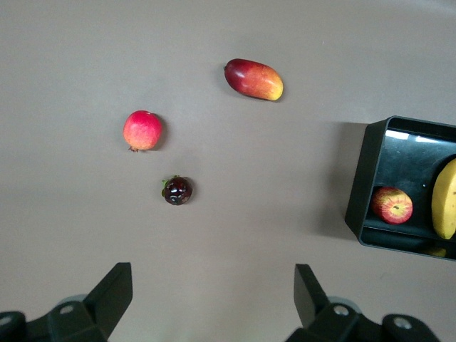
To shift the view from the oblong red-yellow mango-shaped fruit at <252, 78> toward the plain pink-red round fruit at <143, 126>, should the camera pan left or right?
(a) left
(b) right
a
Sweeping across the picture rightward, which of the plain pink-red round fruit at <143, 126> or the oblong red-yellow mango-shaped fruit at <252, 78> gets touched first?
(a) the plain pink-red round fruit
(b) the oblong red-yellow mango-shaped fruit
a
